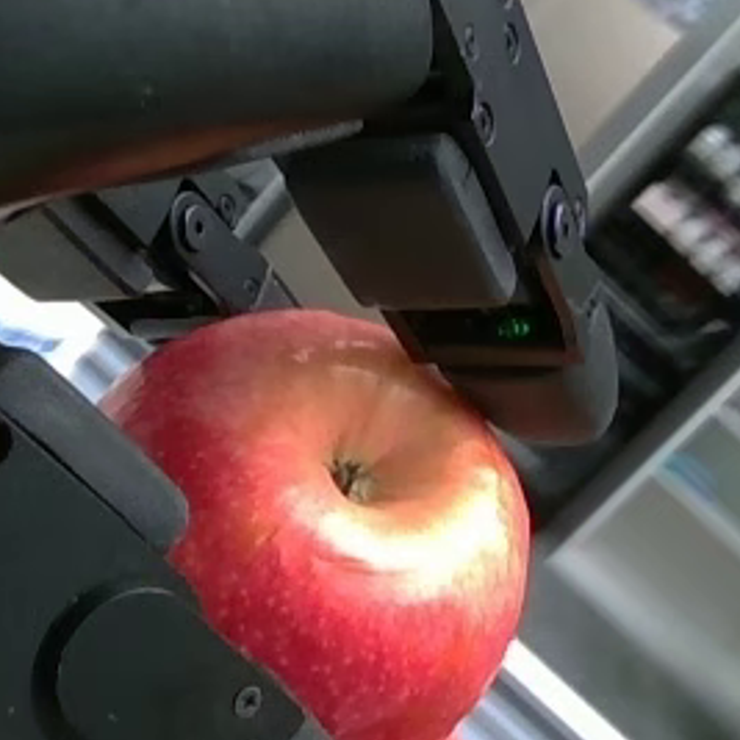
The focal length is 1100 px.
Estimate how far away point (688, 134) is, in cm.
348.5
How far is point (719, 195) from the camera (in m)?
3.510
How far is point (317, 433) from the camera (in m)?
0.150
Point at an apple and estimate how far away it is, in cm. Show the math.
Pixel: (347, 536)
Edge pixels: (177, 342), (491, 678)
Size in pixels = sqrt((491 - 177)^2 + (678 - 342)^2) = 460 px
Physical size ≈ 6.3 cm
Depth = focal length * physical size / size in pixels = 1100 * 6.3 / 460 = 15.1 cm
